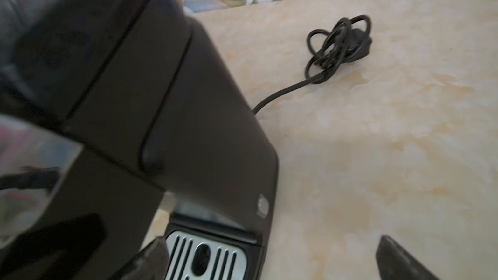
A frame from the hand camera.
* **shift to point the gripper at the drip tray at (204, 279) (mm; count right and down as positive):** (-74, 146)
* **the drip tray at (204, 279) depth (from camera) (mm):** 227
